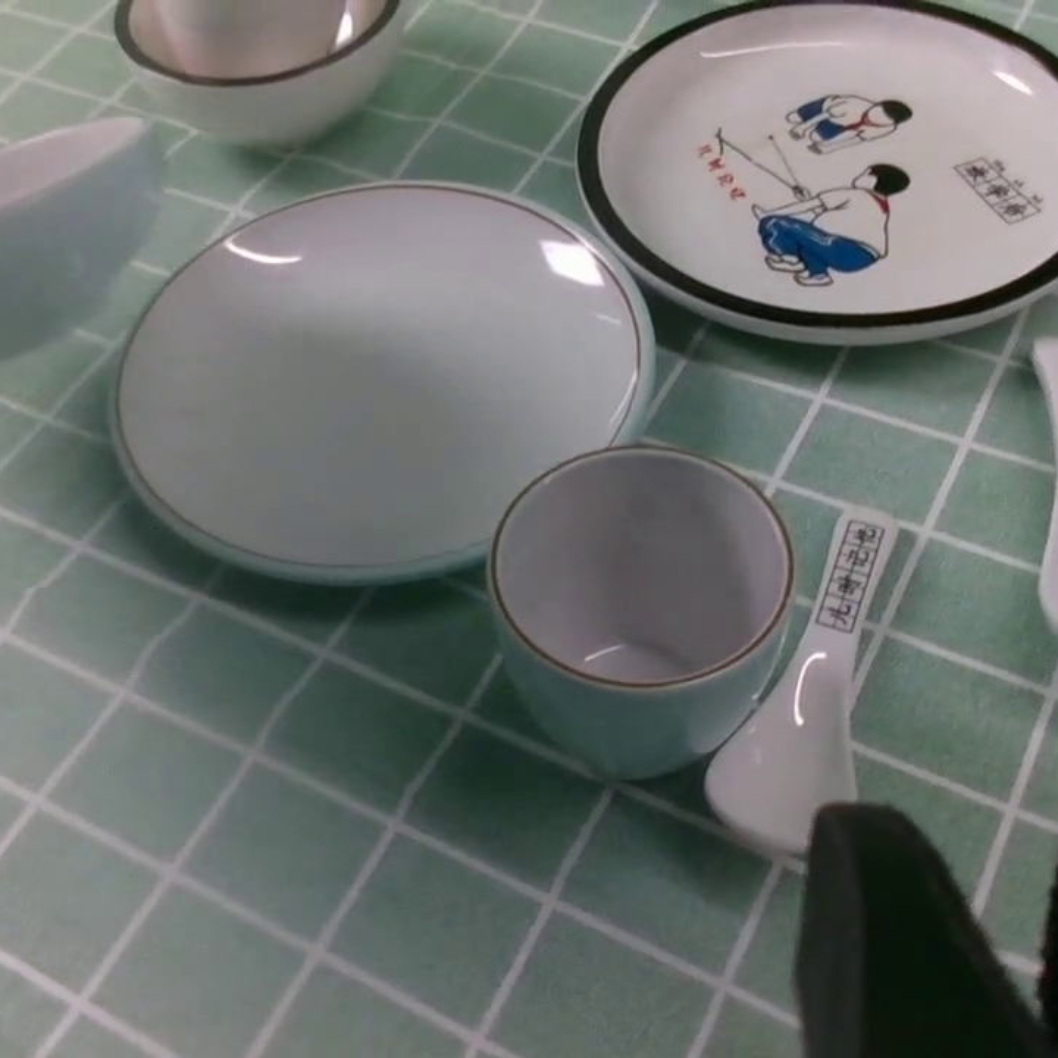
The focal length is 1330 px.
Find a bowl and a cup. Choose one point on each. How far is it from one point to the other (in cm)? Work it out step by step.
Bowl: pixel (27, 222), depth ~ 37.2 cm
Cup: pixel (639, 560), depth ~ 37.2 cm
Offset across the image ~ 19.5 cm
Depth offset = 37.2 - 37.2 = 0.0 cm
Straight-line distance = sqrt(offset across the image**2 + depth offset**2) = sqrt(19.5**2 + 0.0**2) = 19.5 cm
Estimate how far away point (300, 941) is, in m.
0.348
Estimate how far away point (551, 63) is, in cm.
56.6
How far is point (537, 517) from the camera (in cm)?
33.6
